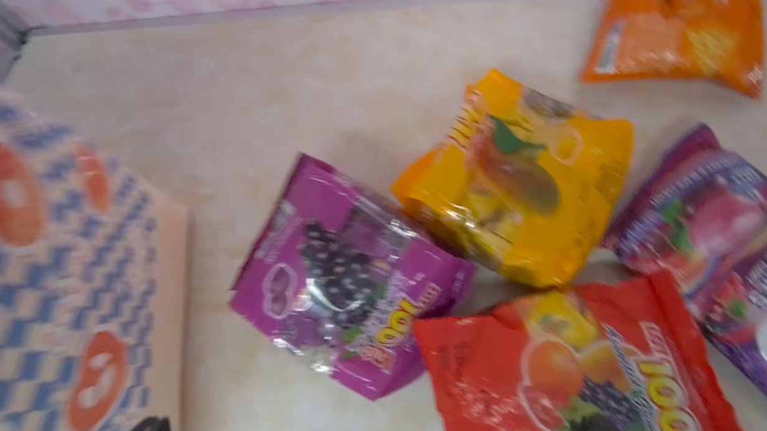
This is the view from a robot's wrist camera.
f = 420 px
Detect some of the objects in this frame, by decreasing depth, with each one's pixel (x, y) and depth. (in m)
yellow mango candy packet: [525, 182]; 0.312 m
purple grape candy packet: [335, 277]; 0.306 m

